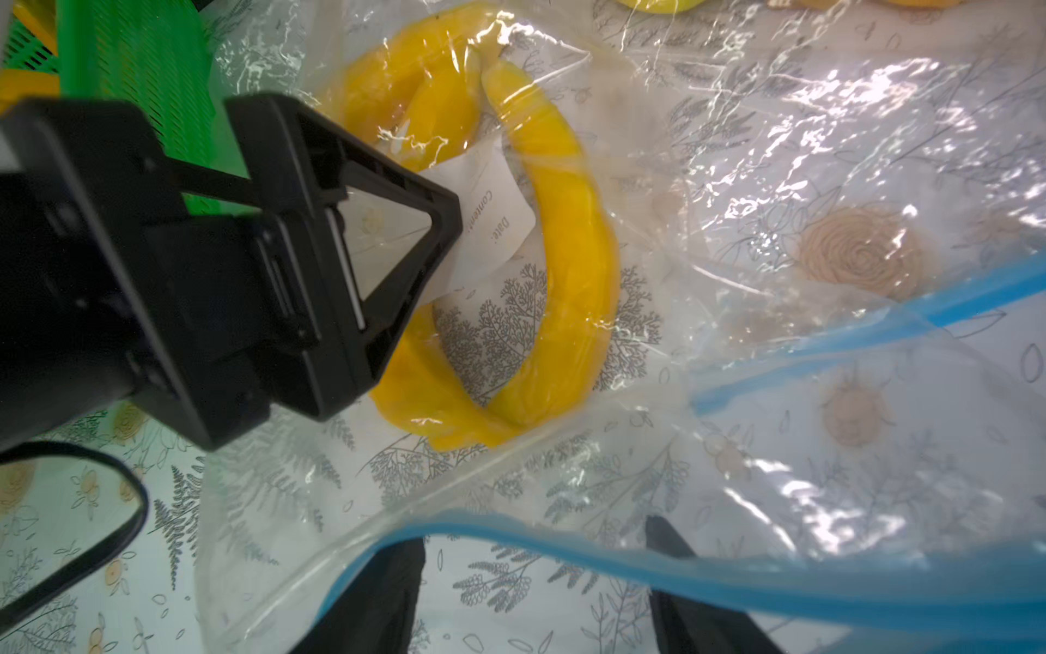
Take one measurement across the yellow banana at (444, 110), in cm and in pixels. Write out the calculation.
Actual size ≈ 3.4 cm
Endpoints: (414, 95), (476, 126)
Size in pixels = √((476 - 414)² + (126 - 95)²) = 69 px
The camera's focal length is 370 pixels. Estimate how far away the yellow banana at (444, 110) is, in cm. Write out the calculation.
Distance = focal length · actual size / size in pixels = 370 · 3.4 / 69 = 18.2 cm
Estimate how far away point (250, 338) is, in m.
0.085
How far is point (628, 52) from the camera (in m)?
0.195
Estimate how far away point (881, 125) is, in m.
0.153
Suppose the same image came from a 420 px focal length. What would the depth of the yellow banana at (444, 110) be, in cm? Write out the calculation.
Distance = focal length · actual size / size in pixels = 420 · 3.4 / 69 = 20.7 cm
